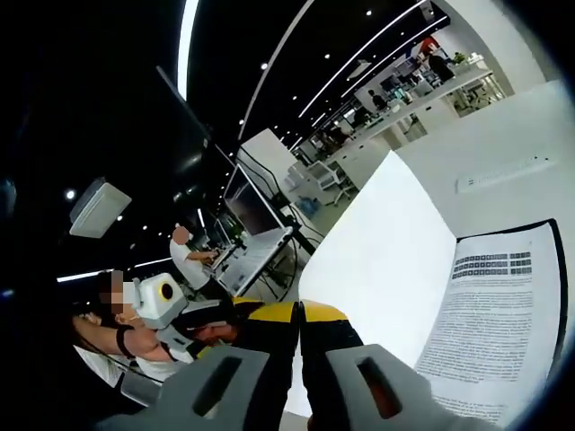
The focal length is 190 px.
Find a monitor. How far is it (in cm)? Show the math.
Position in the image: (246, 202)
Edges: (229, 180), (267, 230)
Size in the image = √((267 - 229)² + (230 - 180)²) = 63 px
Actual size ≈ 22.0 cm
Depth = focal length × actual size / size in the image = 190 × 22.0 / 63 = 66.3 cm
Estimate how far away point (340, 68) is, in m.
3.742
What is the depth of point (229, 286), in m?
0.545
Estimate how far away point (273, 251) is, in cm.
51.5
